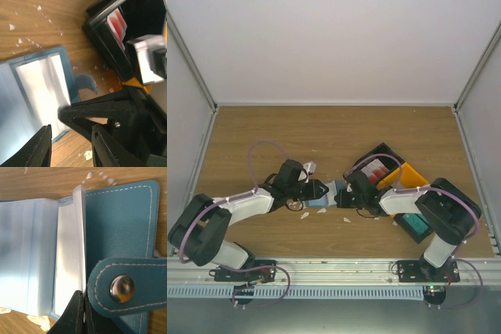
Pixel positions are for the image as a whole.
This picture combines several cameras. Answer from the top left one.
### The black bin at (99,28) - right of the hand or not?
yes

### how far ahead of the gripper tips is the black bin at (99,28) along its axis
5 inches

